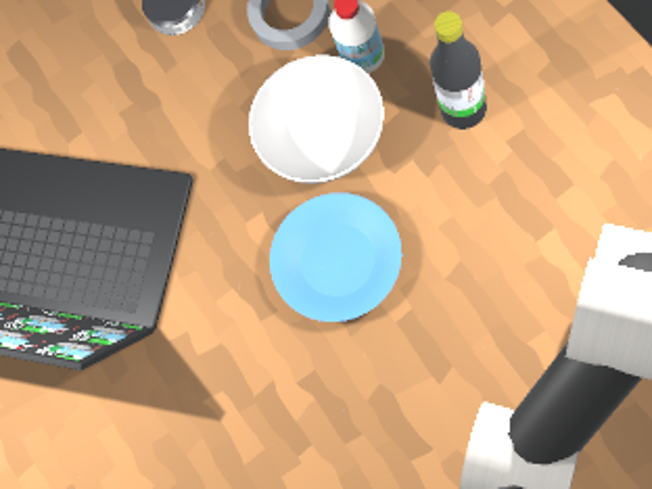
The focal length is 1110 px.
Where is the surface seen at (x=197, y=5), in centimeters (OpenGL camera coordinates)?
(-18.0, 33.4, -154.1)

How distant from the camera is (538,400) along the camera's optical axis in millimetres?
1068

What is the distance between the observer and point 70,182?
1518mm

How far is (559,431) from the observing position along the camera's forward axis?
1058 millimetres

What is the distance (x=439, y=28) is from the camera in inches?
48.67

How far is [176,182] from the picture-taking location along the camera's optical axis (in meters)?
1.487

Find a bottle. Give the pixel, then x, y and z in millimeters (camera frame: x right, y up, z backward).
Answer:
[356, 32], at (37, 268, -1397)

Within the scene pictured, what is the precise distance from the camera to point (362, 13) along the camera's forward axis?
1.392 metres

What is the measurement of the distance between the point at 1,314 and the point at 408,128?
22.77 inches

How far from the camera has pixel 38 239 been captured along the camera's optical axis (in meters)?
1.501

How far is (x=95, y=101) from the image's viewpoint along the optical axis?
1.563m

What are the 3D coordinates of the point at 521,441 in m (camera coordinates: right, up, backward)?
(0.189, -0.191, -1.084)
